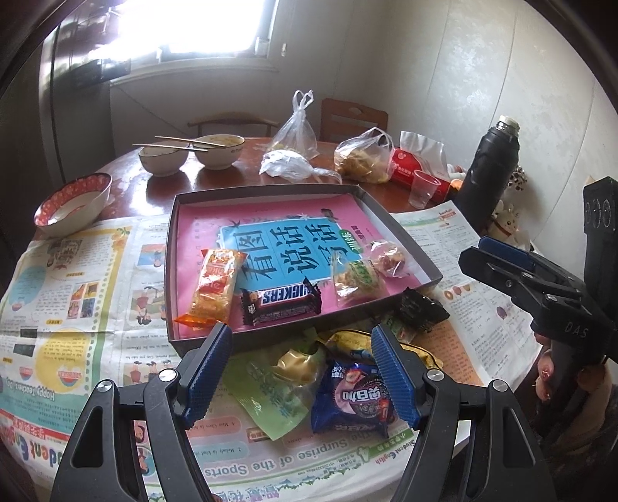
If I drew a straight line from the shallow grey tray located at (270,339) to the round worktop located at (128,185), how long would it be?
approx. 44.1 centimeters
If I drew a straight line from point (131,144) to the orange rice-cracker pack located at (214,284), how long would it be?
approx. 130.6 centimeters
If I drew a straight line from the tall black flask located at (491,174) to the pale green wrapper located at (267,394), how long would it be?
approx. 56.0 centimeters
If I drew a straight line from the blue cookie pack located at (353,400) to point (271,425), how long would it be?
approx. 6.6 centimeters
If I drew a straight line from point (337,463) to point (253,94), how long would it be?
approx. 143.1 centimeters
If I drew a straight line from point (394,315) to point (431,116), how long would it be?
approx. 113.5 centimeters
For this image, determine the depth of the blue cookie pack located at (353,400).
approx. 16.2 centimeters
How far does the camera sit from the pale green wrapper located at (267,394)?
approx. 17.5 centimeters
